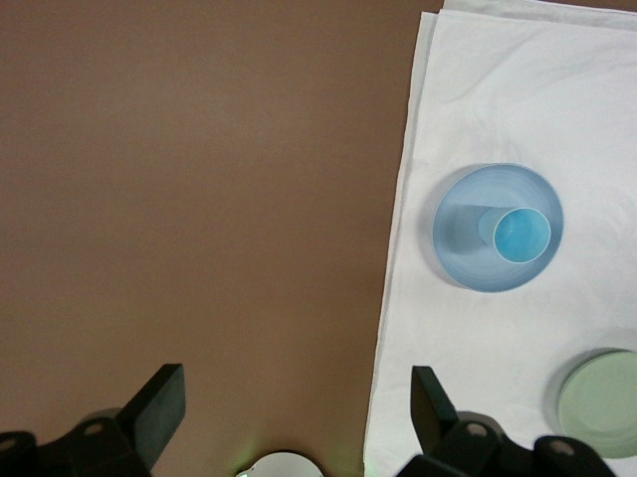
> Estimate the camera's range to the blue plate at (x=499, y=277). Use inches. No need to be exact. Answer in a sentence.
The blue plate at (x=499, y=277) has a depth from the camera of 24in.
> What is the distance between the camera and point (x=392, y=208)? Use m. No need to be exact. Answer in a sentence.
The range from the camera to point (x=392, y=208) is 0.60m.
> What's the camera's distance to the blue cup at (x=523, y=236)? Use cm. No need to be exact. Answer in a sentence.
In camera coordinates, the blue cup at (x=523, y=236) has a depth of 55cm.
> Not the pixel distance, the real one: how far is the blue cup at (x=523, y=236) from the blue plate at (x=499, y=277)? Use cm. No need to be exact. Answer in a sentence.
Between the blue cup at (x=523, y=236) and the blue plate at (x=499, y=277), the distance is 9cm.
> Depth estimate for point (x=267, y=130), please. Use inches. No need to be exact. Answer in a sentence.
The range from the camera to point (x=267, y=130) is 23in.
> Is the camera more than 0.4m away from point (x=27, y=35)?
yes
